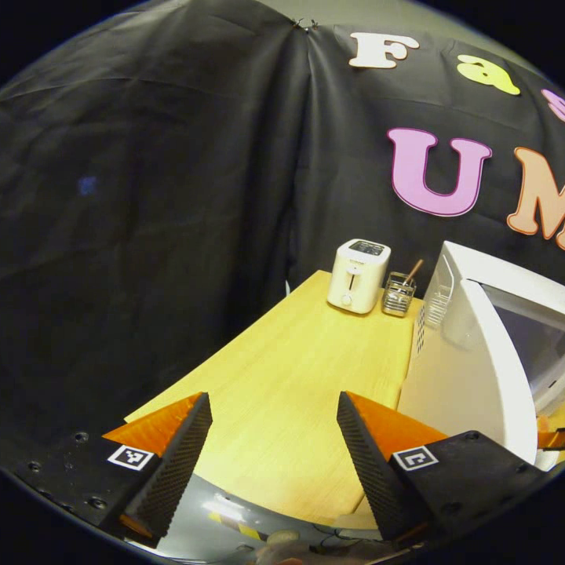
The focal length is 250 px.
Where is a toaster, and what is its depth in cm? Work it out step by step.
Position in the image: (357, 275)
Edge pixels: (332, 269), (382, 282)
Size in pixels = sqrt((382 - 332)^2 + (282 - 269)^2) = 52 px
Physical size ≈ 12.5 cm
Distance from the camera = focal length * physical size / size in pixels = 250 * 12.5 / 52 = 60.1 cm
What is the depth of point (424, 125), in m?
0.49
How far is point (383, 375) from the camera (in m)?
0.41
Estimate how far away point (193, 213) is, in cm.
48.7
